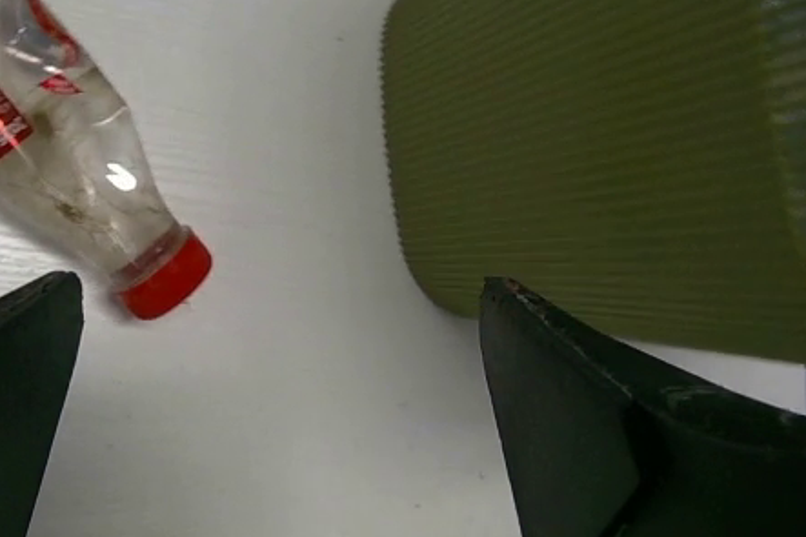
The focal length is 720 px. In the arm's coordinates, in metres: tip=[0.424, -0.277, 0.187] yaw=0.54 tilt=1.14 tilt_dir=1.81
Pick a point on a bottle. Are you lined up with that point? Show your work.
Bottle: at (26, 122)
Going straight down, the gripper lands at: (72, 310)
Gap right in the picture ~ -0.031 m
Gap up in the picture ~ 0.064 m
Picture right, in the arm's axes = (cos(yaw), sin(yaw)) = (cos(0.54), sin(0.54)) = (0.858, 0.514)
Picture up, in the arm's axes = (-sin(yaw), cos(yaw)) = (-0.514, 0.858)
Move = gap right * picture right + gap up * picture up = -0.031 * (0.858, 0.514) + 0.064 * (-0.514, 0.858) = (-0.059, 0.039) m
Goal = tip + move = (0.424, -0.277) + (-0.059, 0.039) = (0.365, -0.238) m
Distance to move = sqrt((-0.059)**2 + 0.039**2) = 0.071 m
Lined up (within 0.02 m)? 0.071 >= 0.02, so no
